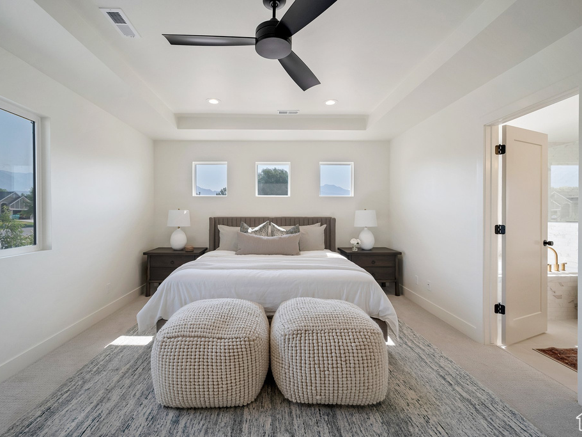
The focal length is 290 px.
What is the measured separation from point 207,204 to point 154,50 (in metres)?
2.65

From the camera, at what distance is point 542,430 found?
1.64 metres

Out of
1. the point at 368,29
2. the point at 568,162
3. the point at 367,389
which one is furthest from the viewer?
the point at 568,162

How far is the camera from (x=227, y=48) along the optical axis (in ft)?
7.60

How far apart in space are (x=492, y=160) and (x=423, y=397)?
7.02 ft

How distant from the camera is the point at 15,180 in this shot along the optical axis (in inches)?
87.0

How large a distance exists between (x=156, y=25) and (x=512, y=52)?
2.58 metres

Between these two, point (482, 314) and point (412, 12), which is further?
point (482, 314)

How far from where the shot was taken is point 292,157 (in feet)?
15.7

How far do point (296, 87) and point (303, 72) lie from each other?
0.98 m

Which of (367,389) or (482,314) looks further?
(482,314)

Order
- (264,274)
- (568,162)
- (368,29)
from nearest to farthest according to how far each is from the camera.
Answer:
(368,29)
(264,274)
(568,162)

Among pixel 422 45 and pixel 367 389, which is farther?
pixel 422 45

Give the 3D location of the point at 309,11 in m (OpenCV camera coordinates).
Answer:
(0.10, -1.11, 1.54)

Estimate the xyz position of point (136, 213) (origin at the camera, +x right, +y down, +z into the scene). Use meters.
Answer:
(-2.24, -0.07, 4.00)

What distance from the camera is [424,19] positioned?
6.70ft

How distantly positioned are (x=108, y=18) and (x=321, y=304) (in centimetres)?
248

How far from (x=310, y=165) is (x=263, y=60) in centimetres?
242

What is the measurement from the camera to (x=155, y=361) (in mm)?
1699

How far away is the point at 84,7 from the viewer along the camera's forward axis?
1.81 metres

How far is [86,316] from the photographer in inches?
114

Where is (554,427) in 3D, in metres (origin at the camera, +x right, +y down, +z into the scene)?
(1.47, 1.17, 1.67)

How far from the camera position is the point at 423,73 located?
8.63ft
